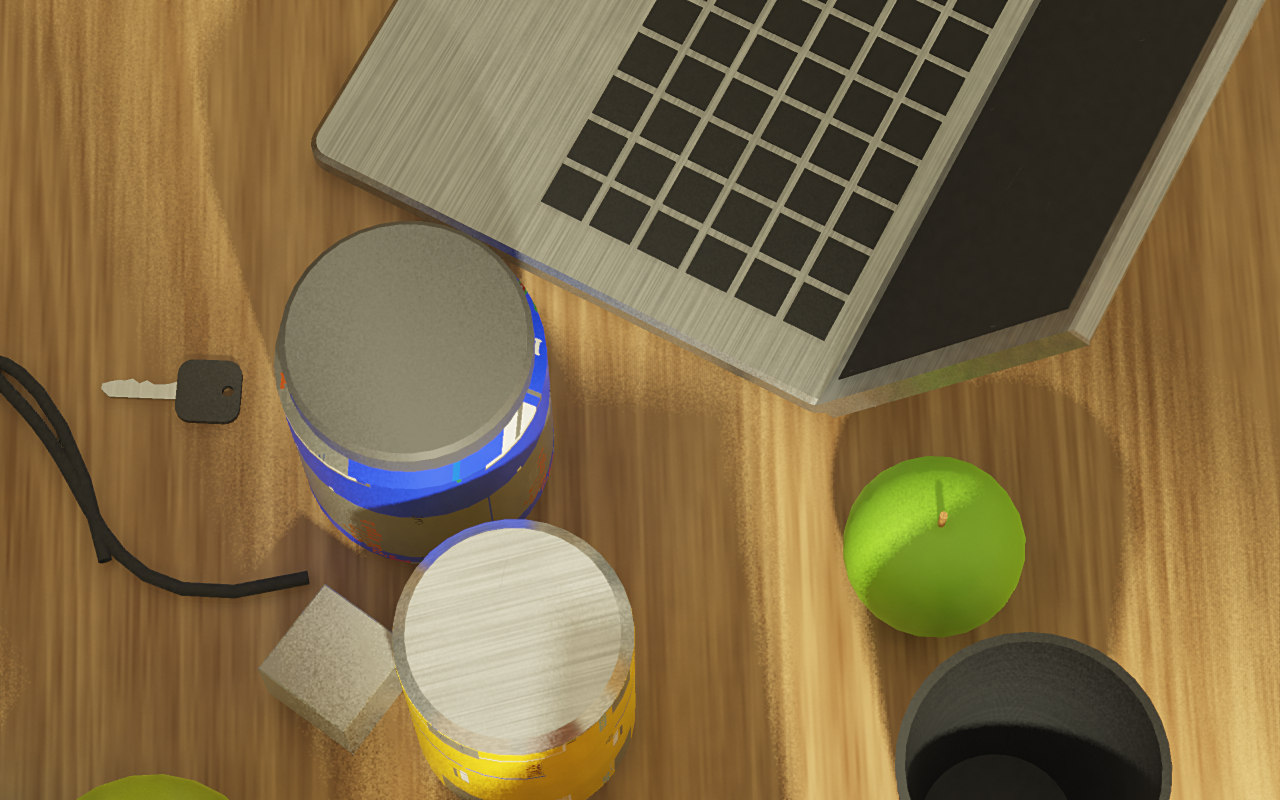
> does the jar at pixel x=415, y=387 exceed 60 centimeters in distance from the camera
Yes
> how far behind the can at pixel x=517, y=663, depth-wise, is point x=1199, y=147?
Just about 17.1 centimeters.
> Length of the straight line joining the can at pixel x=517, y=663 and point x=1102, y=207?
roughly 22.3 centimeters
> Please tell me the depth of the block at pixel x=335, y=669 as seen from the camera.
About 106.0 centimeters.
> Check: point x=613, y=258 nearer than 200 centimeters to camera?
Yes
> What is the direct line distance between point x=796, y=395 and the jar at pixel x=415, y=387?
~16.5 centimeters
